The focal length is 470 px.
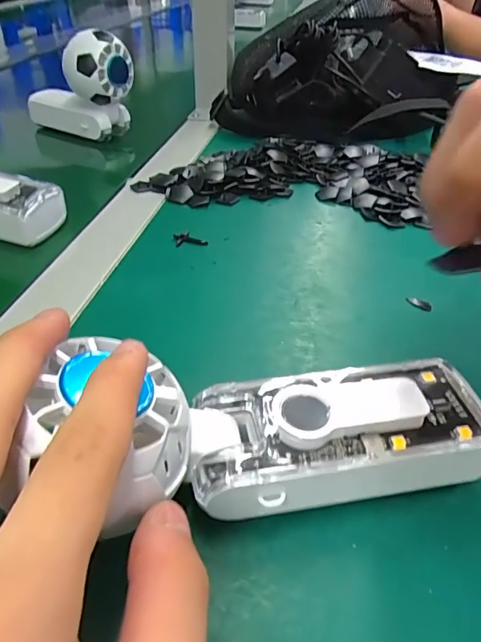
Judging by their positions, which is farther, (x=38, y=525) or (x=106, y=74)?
(x=106, y=74)

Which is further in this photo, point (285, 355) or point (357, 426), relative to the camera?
point (285, 355)

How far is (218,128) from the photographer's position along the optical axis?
1.630 feet

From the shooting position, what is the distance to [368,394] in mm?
177

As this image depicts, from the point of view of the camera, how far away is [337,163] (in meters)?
0.417

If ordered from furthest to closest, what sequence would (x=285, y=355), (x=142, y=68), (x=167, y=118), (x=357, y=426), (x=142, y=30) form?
(x=142, y=68), (x=142, y=30), (x=167, y=118), (x=285, y=355), (x=357, y=426)

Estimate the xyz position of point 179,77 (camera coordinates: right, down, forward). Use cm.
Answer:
(-15.7, -62.2, 120.9)

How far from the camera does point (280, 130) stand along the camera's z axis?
47.3 centimetres

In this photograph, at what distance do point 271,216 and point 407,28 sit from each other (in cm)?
39.1

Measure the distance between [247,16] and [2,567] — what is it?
121.9cm

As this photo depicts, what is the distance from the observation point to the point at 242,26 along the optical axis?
1058 millimetres

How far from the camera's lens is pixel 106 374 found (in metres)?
0.130

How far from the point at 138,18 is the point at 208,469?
8.853 feet

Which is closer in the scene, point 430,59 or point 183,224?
point 183,224

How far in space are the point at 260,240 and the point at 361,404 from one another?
176 mm

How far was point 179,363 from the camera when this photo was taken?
0.790 ft

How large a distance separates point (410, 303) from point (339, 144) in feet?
0.789

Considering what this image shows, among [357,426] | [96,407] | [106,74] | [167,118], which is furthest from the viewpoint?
[167,118]

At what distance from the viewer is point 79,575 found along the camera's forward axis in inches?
3.53

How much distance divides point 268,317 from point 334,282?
0.054 metres

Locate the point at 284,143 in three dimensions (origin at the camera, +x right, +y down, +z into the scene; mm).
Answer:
(42, -169, 449)

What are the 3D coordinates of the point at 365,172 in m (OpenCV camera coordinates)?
(0.104, -0.124, 0.396)

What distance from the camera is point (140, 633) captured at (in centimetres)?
9.9
